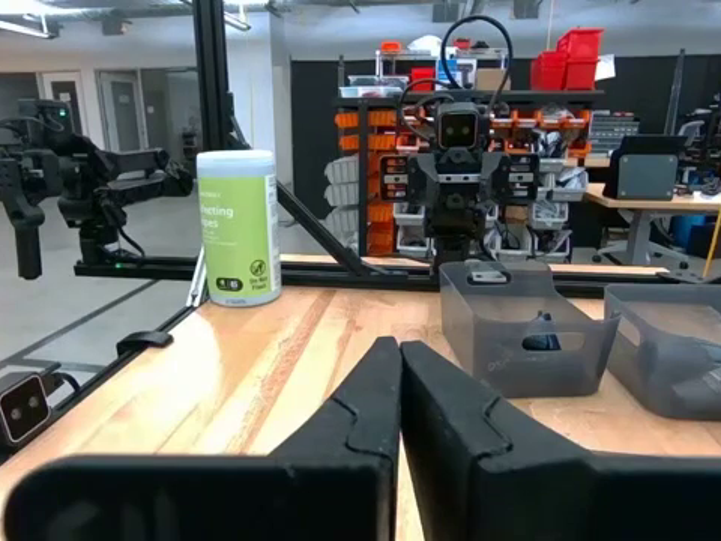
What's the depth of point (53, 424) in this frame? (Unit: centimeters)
I'd say 41.1 cm.
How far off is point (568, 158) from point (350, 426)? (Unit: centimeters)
Estimated: 239.6 cm.
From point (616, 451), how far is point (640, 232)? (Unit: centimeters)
Best guess: 243.2 cm.
